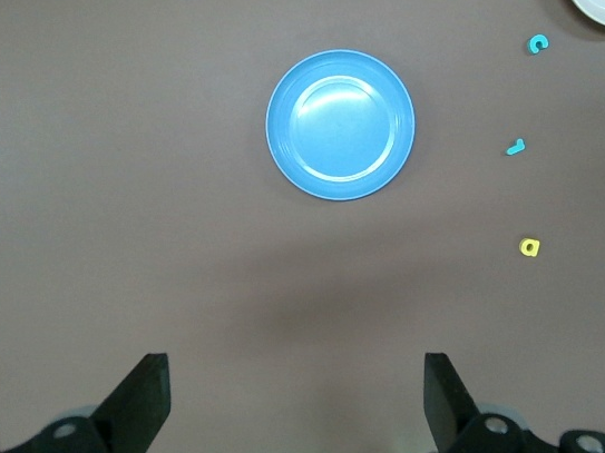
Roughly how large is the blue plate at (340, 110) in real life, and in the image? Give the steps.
True size ≈ 19.8 cm
Opposite edges: (340, 50), (340, 199)
Size in the image = 199 - 50 = 149 px
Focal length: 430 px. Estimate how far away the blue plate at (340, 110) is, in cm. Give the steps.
Depth = focal length * true size / size in the image = 430 * 19.8 / 149 = 57.1 cm
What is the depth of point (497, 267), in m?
0.627
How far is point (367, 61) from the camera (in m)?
0.567
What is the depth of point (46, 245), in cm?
61.4
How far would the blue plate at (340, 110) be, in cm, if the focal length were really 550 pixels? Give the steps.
Depth = focal length * true size / size in the image = 550 * 19.8 / 149 = 73.1 cm
